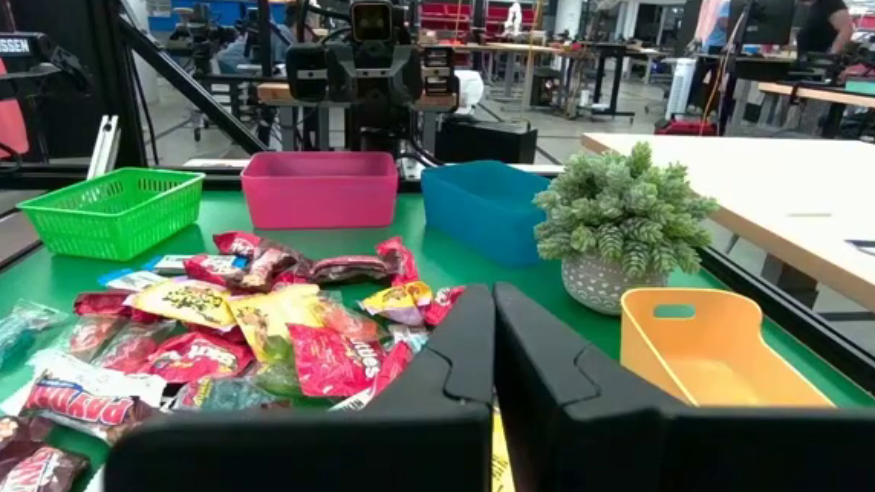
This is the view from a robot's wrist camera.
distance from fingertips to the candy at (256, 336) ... 301 millimetres
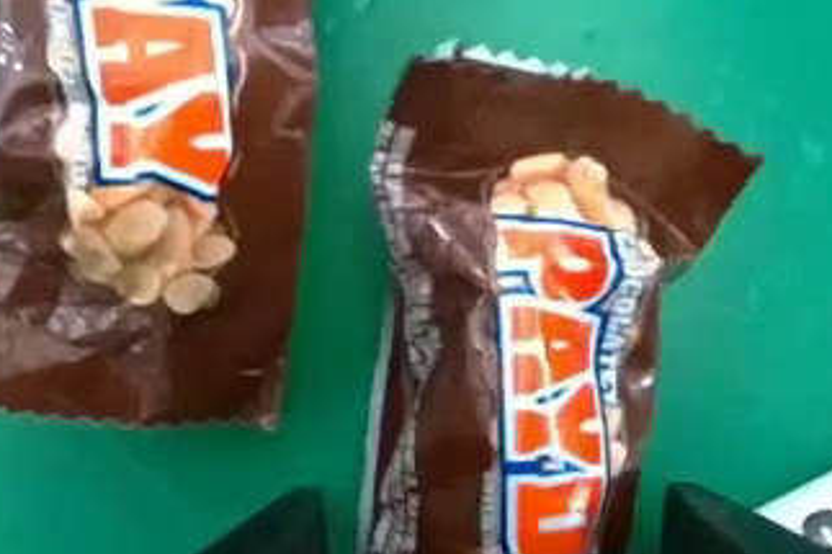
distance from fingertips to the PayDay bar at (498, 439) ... 29 millimetres
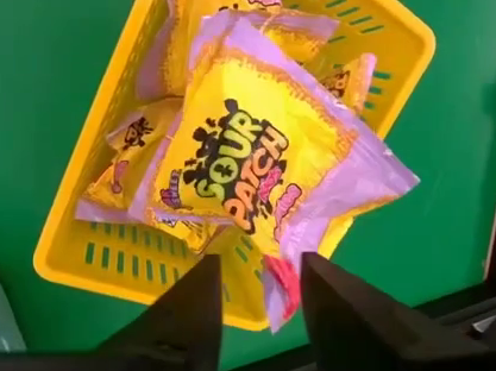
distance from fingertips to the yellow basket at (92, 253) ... 87 millimetres
